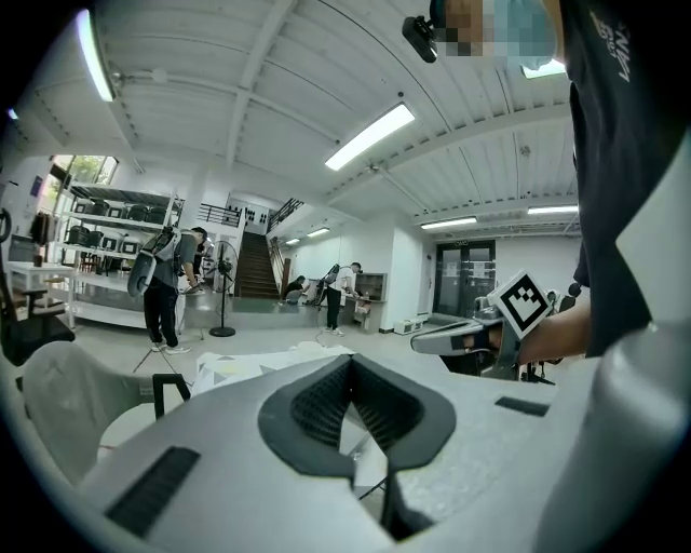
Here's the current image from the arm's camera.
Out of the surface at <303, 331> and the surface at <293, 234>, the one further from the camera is the surface at <293, 234>.
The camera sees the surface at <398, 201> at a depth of three hundred thirty-one centimetres.
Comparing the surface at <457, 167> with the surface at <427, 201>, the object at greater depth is the surface at <427, 201>.
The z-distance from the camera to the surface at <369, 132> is one hundred thirty-one centimetres.
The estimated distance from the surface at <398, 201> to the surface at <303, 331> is three hundred thirty-six centimetres.
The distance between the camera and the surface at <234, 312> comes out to two hundred forty-seven centimetres.
